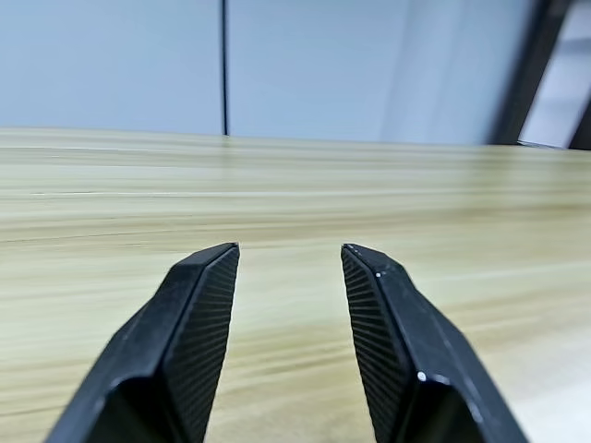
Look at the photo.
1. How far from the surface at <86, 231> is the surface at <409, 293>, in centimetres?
25.2
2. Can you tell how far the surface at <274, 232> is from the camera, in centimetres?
24.3
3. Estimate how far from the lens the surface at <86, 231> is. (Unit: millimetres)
223
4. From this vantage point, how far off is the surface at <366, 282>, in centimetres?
7.3
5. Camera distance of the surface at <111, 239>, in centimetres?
21.5
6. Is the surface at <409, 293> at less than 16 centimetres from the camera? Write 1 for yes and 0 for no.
1
